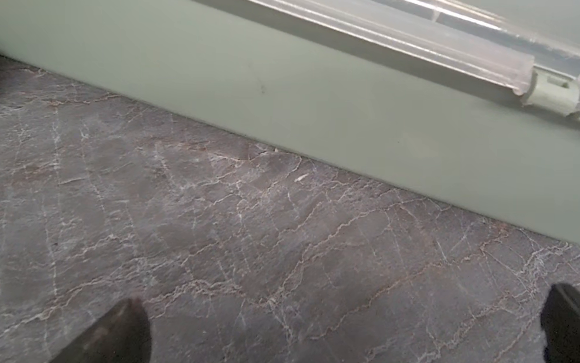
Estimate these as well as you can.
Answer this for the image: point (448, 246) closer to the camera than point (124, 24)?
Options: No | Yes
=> No
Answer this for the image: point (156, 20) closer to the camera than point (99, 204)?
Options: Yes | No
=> Yes
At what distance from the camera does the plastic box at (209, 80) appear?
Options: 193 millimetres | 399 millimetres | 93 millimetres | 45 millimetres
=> 193 millimetres
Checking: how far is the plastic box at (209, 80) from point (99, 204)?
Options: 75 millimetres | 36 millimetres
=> 75 millimetres
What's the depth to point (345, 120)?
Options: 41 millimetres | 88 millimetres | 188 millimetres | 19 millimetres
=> 188 millimetres
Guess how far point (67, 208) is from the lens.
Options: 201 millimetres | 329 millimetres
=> 201 millimetres
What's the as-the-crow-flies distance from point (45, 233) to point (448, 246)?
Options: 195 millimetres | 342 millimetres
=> 195 millimetres
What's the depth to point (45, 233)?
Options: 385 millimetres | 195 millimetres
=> 195 millimetres
